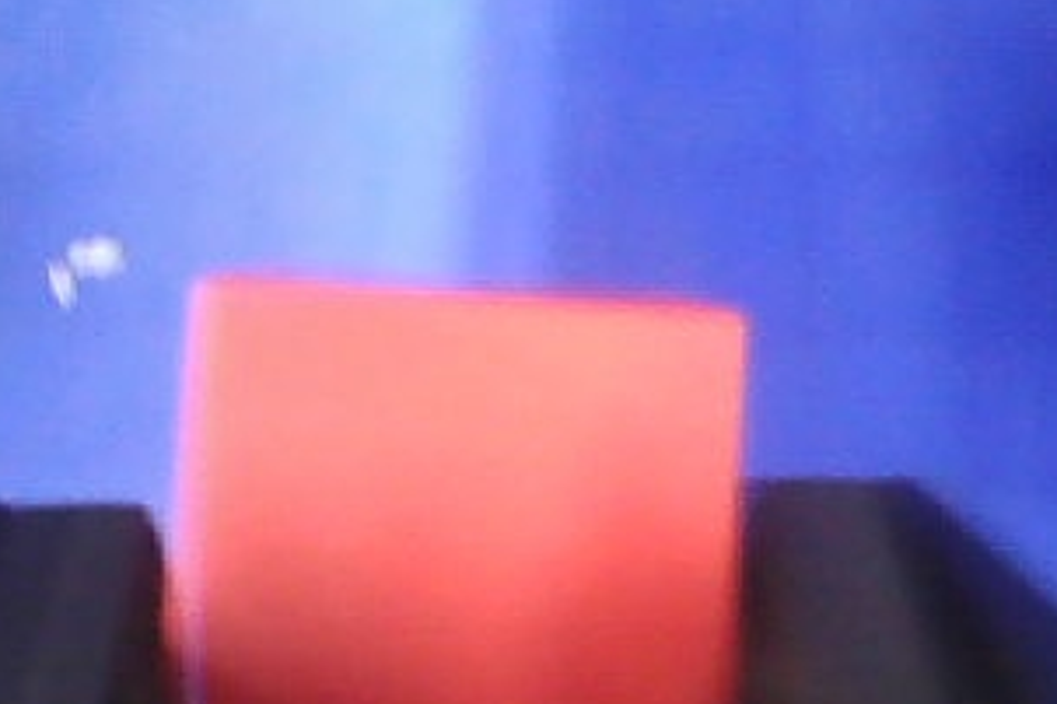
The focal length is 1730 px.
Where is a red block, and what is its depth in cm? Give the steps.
Pixel: (456, 565)
Edges: (176, 559), (735, 590)
Size in the image = sqrt((735 - 176)^2 + (590 - 559)^2) = 560 px
True size: about 3.4 cm
Distance from the camera = focal length * true size / size in the image = 1730 * 3.4 / 560 = 10.5 cm
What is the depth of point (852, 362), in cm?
32.3
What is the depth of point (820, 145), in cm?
34.7
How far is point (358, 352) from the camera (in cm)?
10.5
